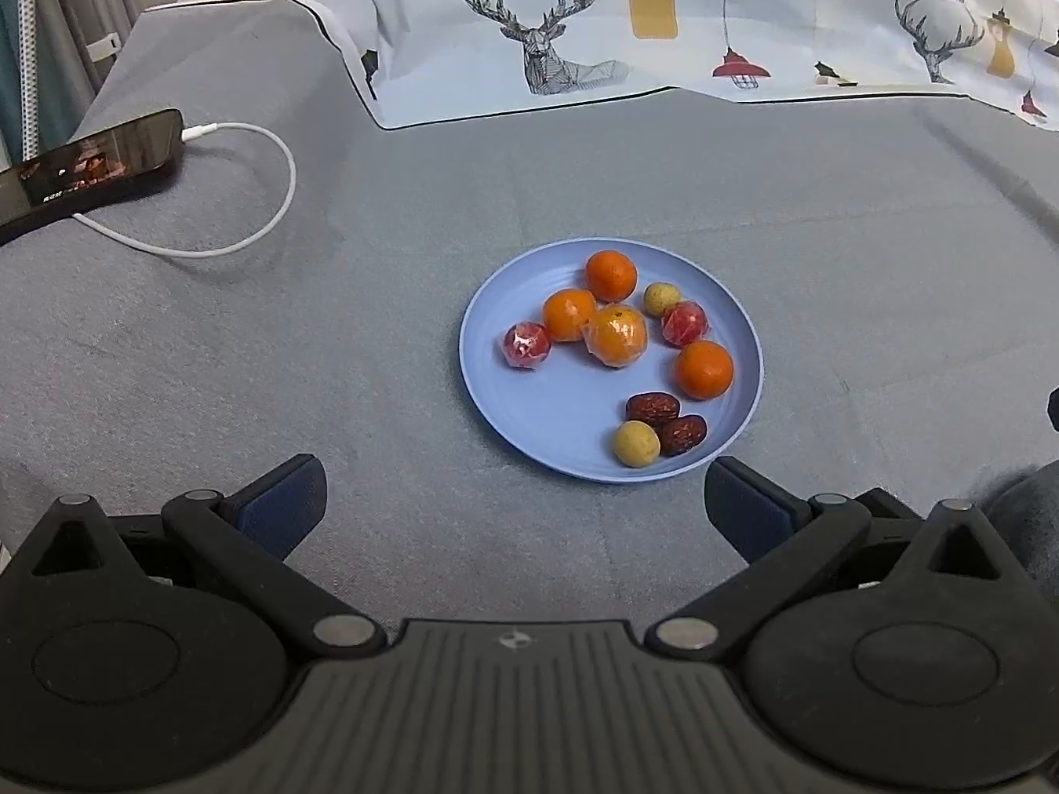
[request] Looking from the camera, where would a wedge on the small yellow fruit at x=635, y=446 stop it from drifting sideways into the phone, left or right?
[reply] left
[request] If this photo were flipped horizontally, left to right, would the phone be on the left or right side of the plastic-wrapped orange at x=616, y=336?
[reply] right
[request] Treated as a south-up map, would the phone lie to the north of the small yellow fruit at x=635, y=446?
[reply] no
